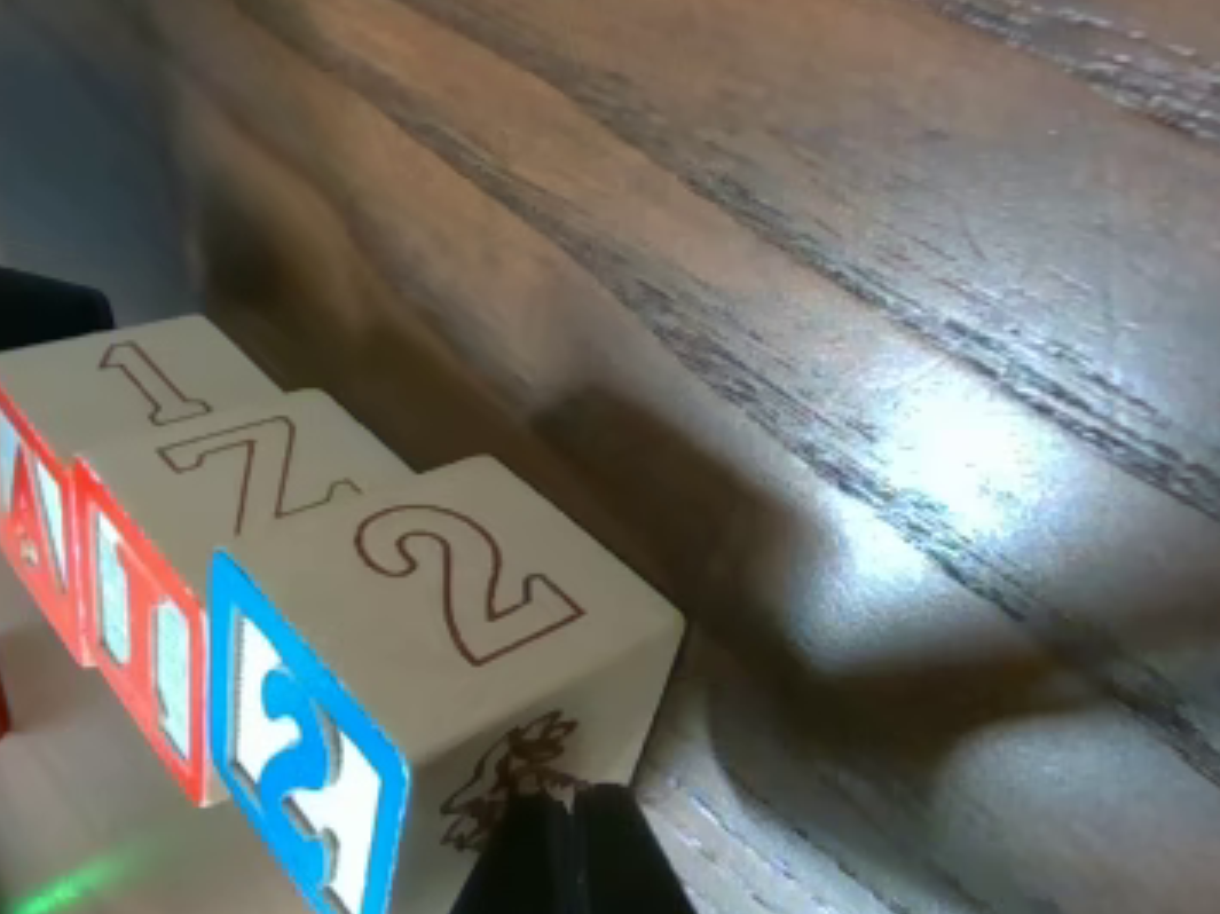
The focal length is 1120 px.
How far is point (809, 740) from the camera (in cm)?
9.1
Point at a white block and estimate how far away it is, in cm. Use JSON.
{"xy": [108, 386], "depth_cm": 13.3}
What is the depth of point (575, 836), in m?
0.083
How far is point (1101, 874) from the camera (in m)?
0.074
